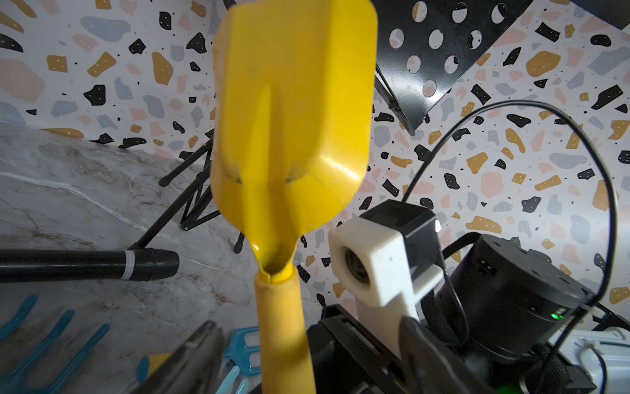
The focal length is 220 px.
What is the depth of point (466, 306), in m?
0.149
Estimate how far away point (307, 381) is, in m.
0.087
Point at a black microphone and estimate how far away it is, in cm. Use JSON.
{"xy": [85, 264], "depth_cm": 26.4}
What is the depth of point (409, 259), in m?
0.096
